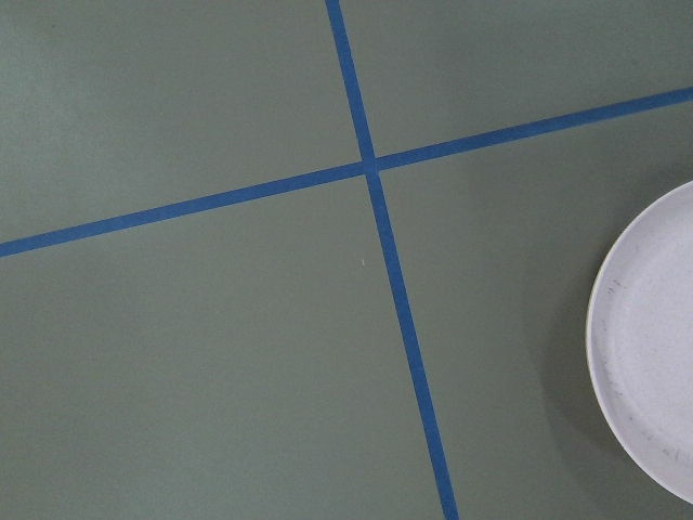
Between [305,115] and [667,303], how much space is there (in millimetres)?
295

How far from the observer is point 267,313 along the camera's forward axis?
1.209ft

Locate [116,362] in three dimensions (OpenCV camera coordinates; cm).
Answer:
(-17.0, 7.4, 37.0)

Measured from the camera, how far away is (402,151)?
37.1 centimetres

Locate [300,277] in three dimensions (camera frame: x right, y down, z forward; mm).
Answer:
(-34, 12, 369)

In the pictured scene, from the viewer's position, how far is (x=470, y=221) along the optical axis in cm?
36.7

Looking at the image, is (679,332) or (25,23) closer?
(679,332)

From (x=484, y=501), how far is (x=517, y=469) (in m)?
0.03

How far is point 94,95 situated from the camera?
37.9 cm

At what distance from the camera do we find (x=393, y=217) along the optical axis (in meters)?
0.37

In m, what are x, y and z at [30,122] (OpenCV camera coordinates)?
(-0.239, -0.106, 0.380)

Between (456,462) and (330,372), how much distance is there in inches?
4.35

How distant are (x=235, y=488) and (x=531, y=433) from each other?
21.6 cm

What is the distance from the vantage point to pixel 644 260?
357 mm

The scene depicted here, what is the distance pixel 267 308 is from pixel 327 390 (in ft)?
0.24

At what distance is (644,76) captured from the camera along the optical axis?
368mm

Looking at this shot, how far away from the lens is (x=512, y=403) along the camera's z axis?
0.36 meters

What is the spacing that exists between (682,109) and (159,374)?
43.0cm

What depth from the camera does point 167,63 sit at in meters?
0.38
